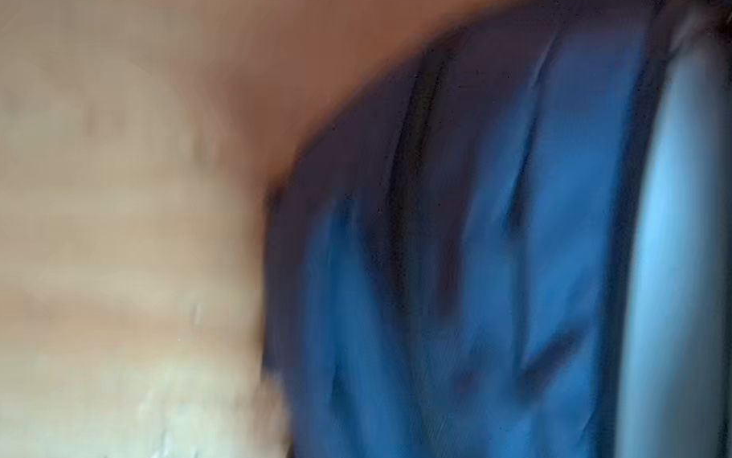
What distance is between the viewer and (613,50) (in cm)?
15.8

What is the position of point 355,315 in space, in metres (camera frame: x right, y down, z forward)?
(-0.002, 0.026, 0.173)

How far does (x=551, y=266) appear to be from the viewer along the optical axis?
152 mm

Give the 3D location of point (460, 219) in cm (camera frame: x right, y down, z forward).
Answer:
(2.8, -0.2, 15.4)

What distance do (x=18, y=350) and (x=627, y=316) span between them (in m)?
0.205

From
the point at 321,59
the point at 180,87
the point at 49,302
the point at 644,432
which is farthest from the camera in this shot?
the point at 321,59

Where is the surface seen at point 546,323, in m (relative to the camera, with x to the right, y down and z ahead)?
(0.054, 0.026, 0.152)

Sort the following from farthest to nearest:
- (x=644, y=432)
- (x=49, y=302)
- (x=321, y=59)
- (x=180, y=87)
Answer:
(x=321, y=59) → (x=180, y=87) → (x=49, y=302) → (x=644, y=432)

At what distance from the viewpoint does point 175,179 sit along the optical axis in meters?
0.227

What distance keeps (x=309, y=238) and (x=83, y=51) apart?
0.374ft

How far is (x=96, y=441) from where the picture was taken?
211 millimetres

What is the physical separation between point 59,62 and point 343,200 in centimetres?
12.0

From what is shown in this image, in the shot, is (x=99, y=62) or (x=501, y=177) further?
(x=99, y=62)

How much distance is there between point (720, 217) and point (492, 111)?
7.9 centimetres

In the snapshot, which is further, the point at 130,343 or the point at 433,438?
the point at 130,343

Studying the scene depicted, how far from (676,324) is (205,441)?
18.1 cm

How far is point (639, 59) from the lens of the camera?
0.157 m

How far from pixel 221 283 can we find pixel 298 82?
0.284ft

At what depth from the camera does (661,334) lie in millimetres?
153

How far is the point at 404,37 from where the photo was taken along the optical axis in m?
0.266

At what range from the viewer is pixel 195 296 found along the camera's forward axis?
0.226 m

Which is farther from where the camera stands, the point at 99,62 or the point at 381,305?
the point at 99,62

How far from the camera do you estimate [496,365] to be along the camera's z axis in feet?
0.496
